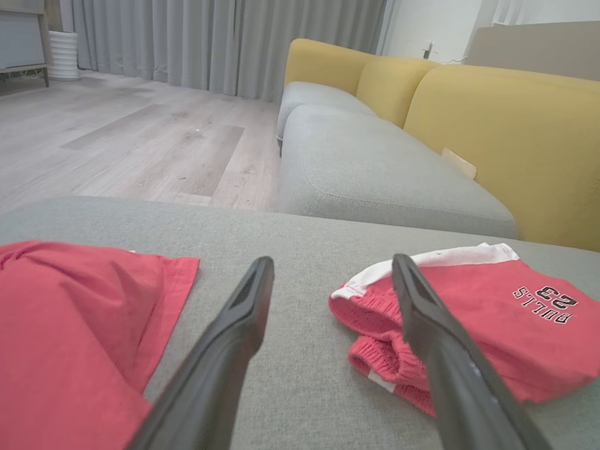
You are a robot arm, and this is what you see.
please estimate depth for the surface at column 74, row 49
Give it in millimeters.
About 2659 millimeters.
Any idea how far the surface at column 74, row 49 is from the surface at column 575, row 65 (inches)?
Close to 133.5 inches.
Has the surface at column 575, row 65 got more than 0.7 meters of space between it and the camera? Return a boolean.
true
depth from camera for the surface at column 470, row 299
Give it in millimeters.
Roughly 250 millimeters from the viewpoint.
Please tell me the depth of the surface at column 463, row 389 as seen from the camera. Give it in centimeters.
5.7 centimeters, roughly.
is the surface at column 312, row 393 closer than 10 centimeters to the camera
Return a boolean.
false
